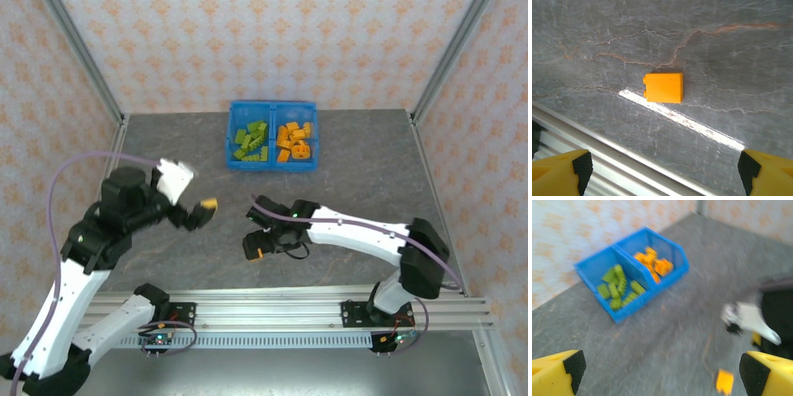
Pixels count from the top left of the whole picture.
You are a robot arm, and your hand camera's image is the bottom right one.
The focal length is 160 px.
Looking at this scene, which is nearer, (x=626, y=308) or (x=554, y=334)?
(x=626, y=308)

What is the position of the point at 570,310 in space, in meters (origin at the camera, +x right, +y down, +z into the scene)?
(-0.313, 0.043, 0.552)

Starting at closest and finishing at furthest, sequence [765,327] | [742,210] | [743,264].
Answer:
[765,327] < [743,264] < [742,210]

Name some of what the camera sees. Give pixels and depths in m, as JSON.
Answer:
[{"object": "bin", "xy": [593, 266], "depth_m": 0.566}]

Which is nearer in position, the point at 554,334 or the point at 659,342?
the point at 659,342

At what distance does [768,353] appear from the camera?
21.7cm

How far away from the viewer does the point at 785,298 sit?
144 mm

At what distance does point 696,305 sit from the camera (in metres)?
0.51

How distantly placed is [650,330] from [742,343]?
0.829ft

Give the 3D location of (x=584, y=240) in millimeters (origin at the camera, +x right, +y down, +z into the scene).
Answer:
(-280, -213, 588)

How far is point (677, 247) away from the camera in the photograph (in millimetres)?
521

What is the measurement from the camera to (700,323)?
0.47m

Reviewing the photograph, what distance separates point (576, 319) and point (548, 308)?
0.14 metres

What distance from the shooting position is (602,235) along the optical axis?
24.53 inches

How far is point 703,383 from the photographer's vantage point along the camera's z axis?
14.89 inches

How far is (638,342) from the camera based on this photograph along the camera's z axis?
45.7 centimetres

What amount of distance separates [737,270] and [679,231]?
0.35 m

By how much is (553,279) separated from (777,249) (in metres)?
0.87
